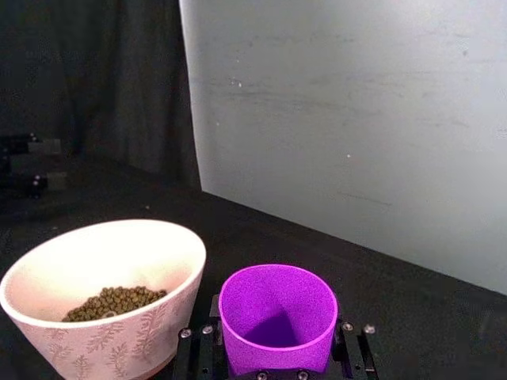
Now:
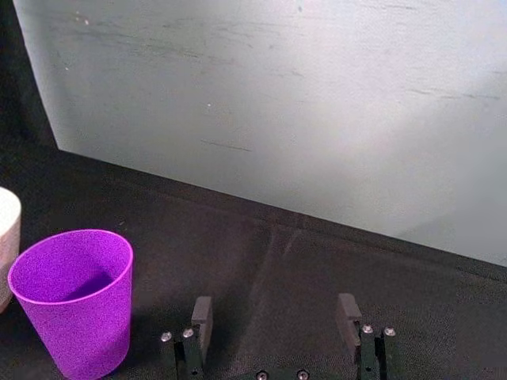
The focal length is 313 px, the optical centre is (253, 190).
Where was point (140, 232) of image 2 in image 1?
hidden
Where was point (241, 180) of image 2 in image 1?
[378, 237]
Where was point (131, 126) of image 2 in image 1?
[267, 174]
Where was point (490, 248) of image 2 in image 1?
out of view
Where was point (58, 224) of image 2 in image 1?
[215, 264]
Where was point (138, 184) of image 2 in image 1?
[286, 232]
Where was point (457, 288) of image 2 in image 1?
out of view
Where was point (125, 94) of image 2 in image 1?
[265, 145]
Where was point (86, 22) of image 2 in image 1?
[240, 85]
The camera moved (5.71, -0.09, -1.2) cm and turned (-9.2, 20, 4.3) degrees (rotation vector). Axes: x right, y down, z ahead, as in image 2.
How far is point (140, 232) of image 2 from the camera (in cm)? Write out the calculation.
Match in image 1: hidden, so can't triangulate
Estimated depth ~ 35.8 cm
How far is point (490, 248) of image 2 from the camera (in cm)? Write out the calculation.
Match in image 1: out of view, so can't triangulate
Estimated depth ~ 66.2 cm
